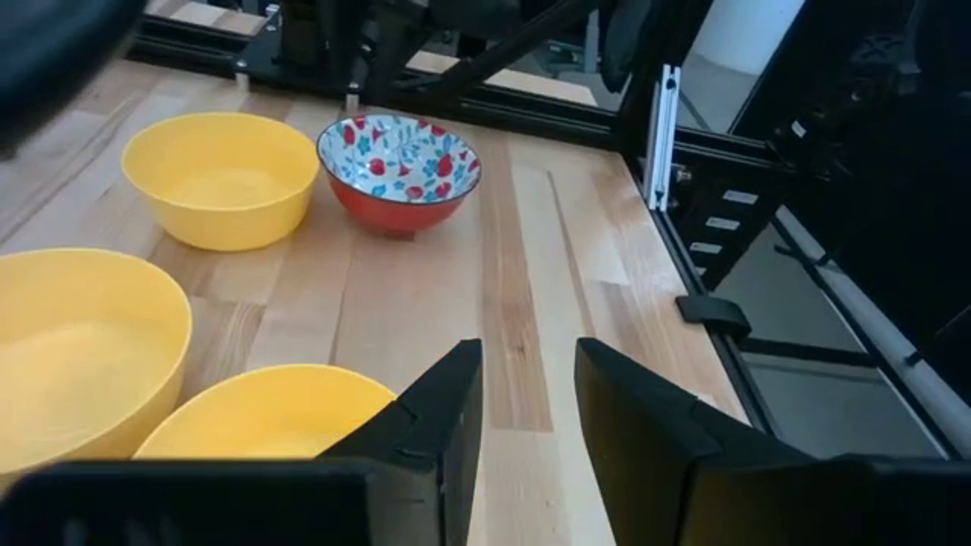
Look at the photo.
The alignment correction needed for the yellow mini bowl at (278,411) in the gripper's own frame is 11.0cm to the left and 8.3cm down.
Moving straight along its axis, the tool tip reaches the level of the yellow mini bowl at (278,411) after 9.9cm.
